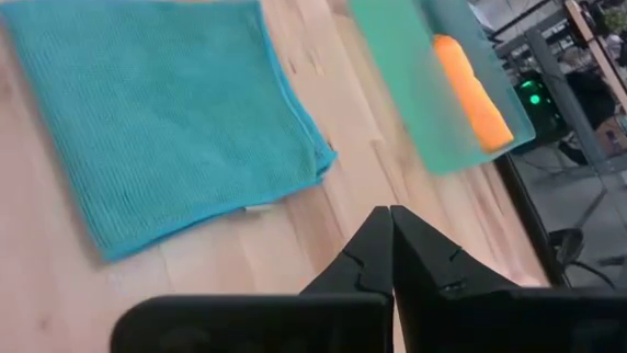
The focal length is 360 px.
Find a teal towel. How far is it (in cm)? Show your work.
Pixel: (189, 140)
Edge pixels: (52, 137), (272, 48)
Size in pixels = √((272 − 52)² + (137 − 48)²) = 237 px
Actual size ≈ 15.6 cm
Depth = focal length × actual size ÷ size in pixels = 360 × 15.6 ÷ 237 = 23.7 cm
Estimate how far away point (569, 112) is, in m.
2.35
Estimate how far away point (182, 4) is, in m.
0.25
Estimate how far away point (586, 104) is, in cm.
246.7
